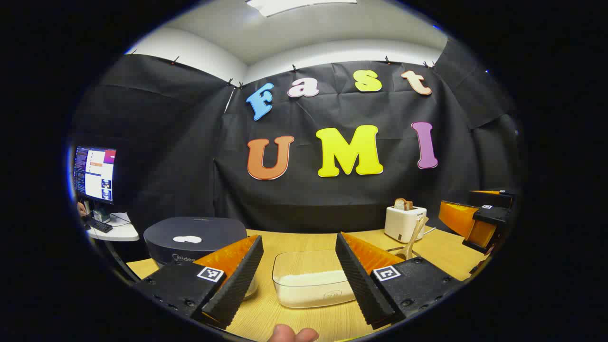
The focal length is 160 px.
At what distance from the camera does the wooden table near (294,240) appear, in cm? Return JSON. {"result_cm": 62.8}
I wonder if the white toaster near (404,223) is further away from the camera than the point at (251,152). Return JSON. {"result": false}
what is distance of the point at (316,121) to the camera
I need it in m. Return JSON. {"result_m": 0.770}
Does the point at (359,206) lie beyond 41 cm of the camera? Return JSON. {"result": true}
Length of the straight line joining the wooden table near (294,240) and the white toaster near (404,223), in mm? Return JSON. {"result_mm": 479}
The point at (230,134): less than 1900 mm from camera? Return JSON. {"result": true}
